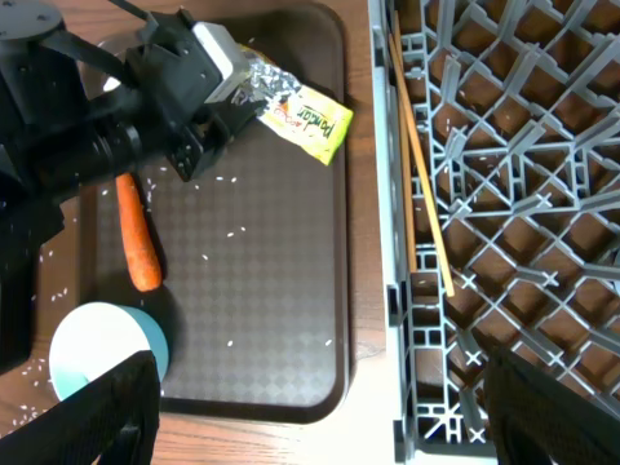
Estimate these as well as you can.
How far is the spot at (189, 189) from me, looking through this camera (millimetres)? Reply in plain English.
Answer:
The scene depth at the spot at (189, 189) is 448 mm.
Please report the distance between the lens and the spot at (375, 195). (in millimetres) Reply in plain English.
Answer:
From the viewpoint of this photo, the spot at (375, 195) is 397 mm away.
For this image, determine the depth of the spot at (576, 287). (in millimetres) Reply in plain English.
Answer:
From the viewpoint of this photo, the spot at (576, 287) is 336 mm away.
Can you estimate how far the spot at (385, 433) is from the spot at (36, 131) (millimetres)? Reply in plain English.
Answer:
A straight line from the spot at (36, 131) to the spot at (385, 433) would be 366 mm long.
Distance from camera to the spot at (310, 243) minus distance to the spot at (601, 52): what is it (millimetres)? Reply in plain English.
Answer:
From the viewpoint, the spot at (310, 243) is farther than the spot at (601, 52) by approximately 101 mm.
Tell me which of the spot at (36, 131) and the spot at (385, 433) sits nearer to the lens. Reply in plain English.
Answer:
Between the spot at (36, 131) and the spot at (385, 433), the one more in the foreground is the spot at (36, 131).
